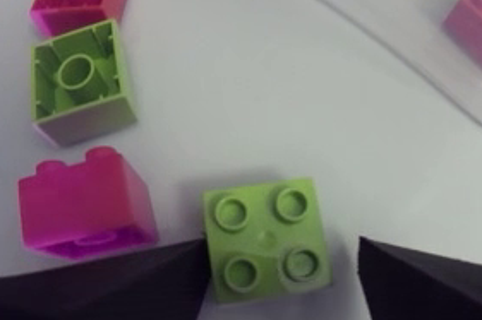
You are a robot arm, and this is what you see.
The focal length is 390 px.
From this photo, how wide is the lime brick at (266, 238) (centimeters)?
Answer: Looks like 3.1 centimeters.
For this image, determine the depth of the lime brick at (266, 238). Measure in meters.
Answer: Roughly 0.101 meters.
